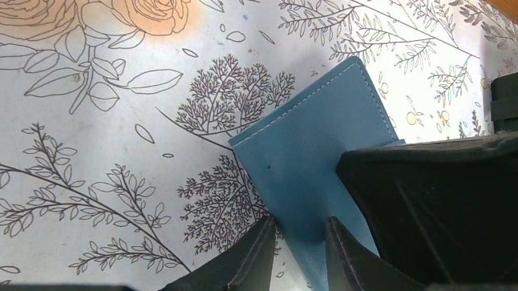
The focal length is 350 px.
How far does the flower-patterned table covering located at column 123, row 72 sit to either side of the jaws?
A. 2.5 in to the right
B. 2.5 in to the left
B.

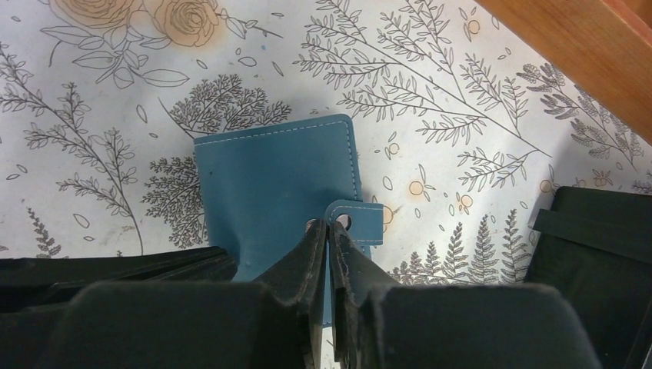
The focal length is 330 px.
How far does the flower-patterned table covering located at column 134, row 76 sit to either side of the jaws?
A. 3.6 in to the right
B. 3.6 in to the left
B.

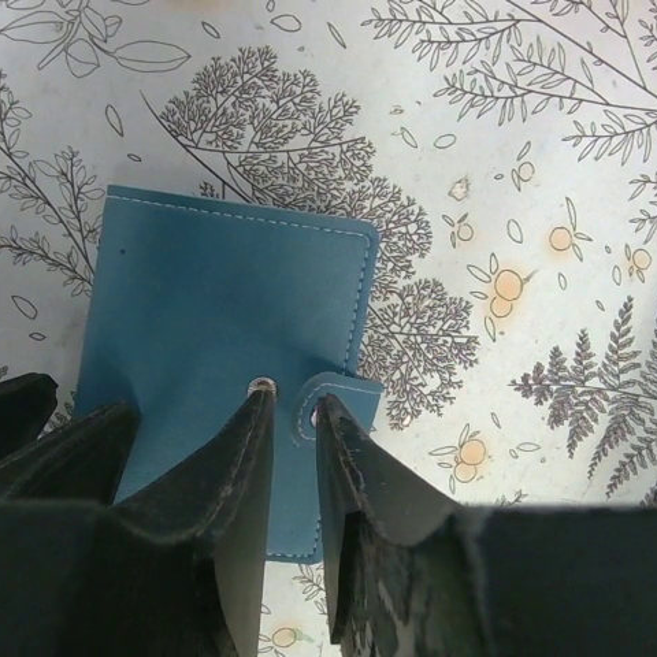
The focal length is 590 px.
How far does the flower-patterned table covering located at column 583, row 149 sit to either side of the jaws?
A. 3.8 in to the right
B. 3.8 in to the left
A.

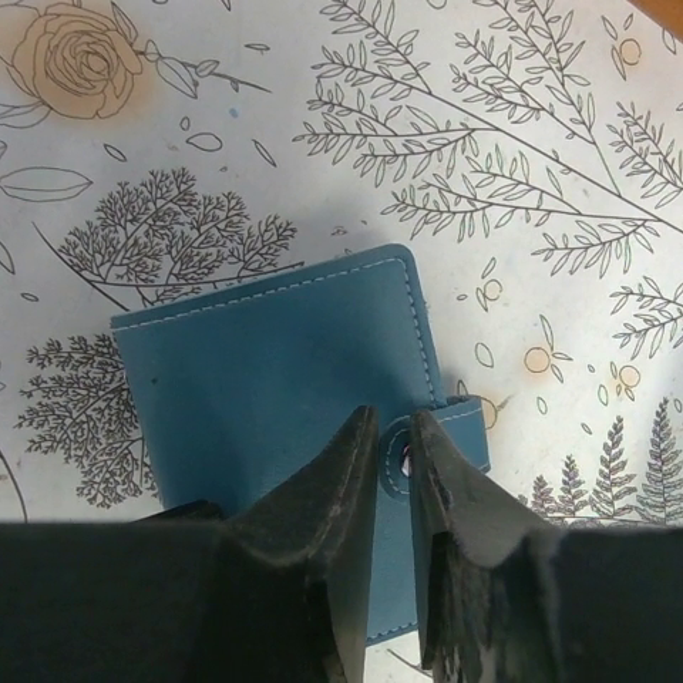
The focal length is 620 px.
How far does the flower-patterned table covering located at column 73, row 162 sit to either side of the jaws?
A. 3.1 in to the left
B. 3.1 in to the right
A.

